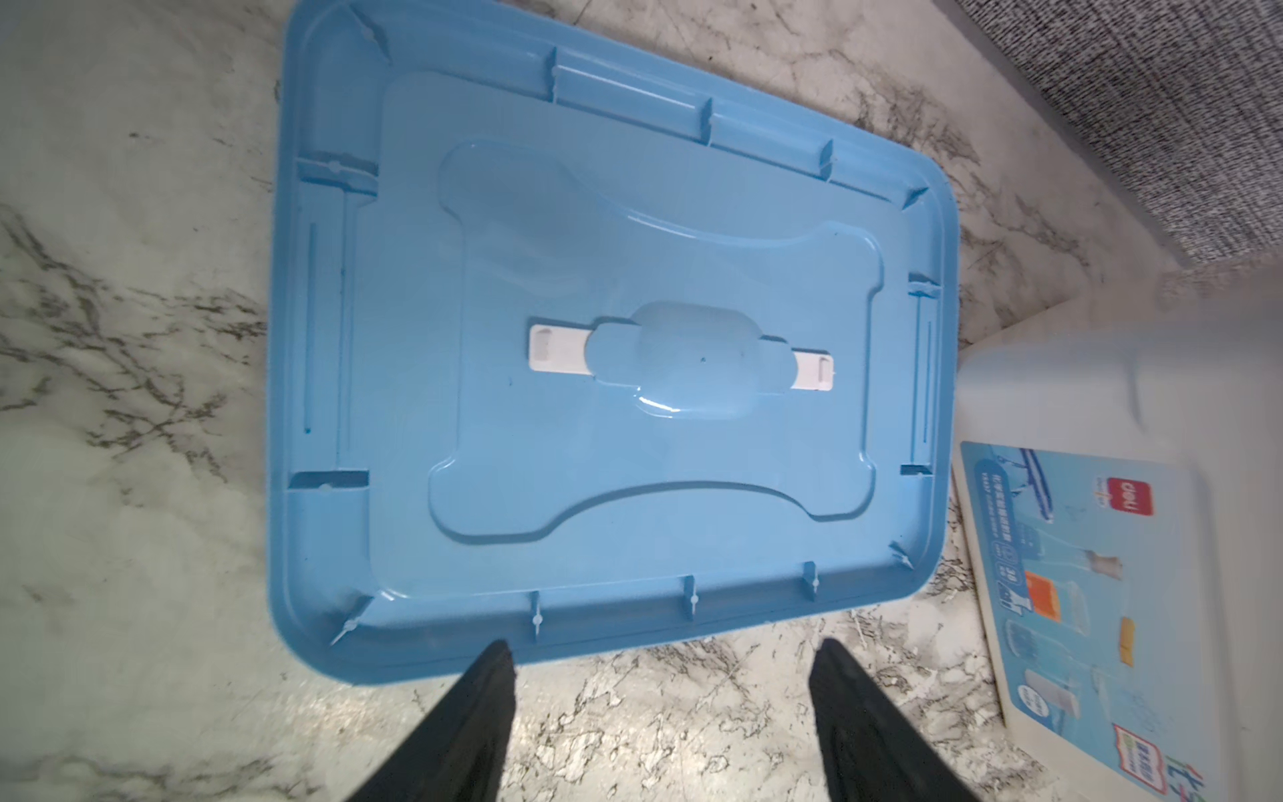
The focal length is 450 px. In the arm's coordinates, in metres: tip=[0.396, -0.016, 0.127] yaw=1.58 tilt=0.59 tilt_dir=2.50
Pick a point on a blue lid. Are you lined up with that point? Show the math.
Blue lid: at (617, 279)
Where the gripper would land: (557, 532)
Offset right in the image ≈ 0.027 m
Offset up in the image ≈ 0.108 m
Image right, in the arm's axes = (cos(yaw), sin(yaw)) = (cos(1.58), sin(1.58)) = (-0.009, 1.000)
Image up, in the arm's axes = (-sin(yaw), cos(yaw)) = (-1.000, -0.009)
Move = offset right × image right + offset up × image up = 0.027 × (-0.009, 1.000) + 0.108 × (-1.000, -0.009) = (-0.108, 0.026) m
Goal = tip + move = (0.396, -0.016) + (-0.108, 0.026) = (0.288, 0.010) m
Distance to move = √((-0.108)² + 0.026²) = 0.111 m
Lined up (within 0.02 m)? 0.111 ≥ 0.02, so no
